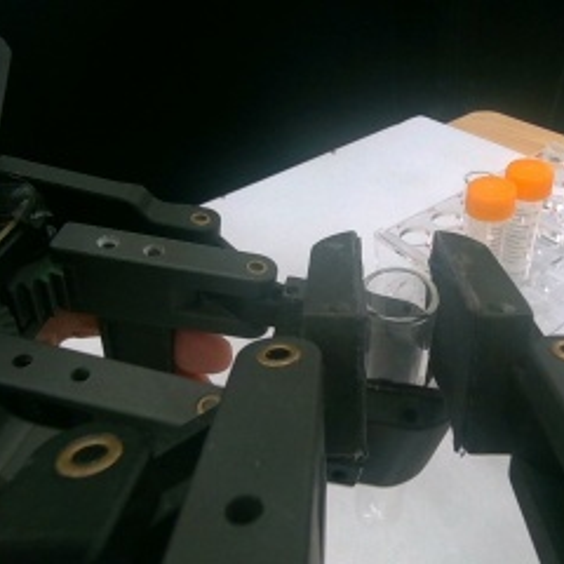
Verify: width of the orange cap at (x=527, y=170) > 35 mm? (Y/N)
N
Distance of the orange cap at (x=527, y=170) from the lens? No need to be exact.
9 in from the camera.
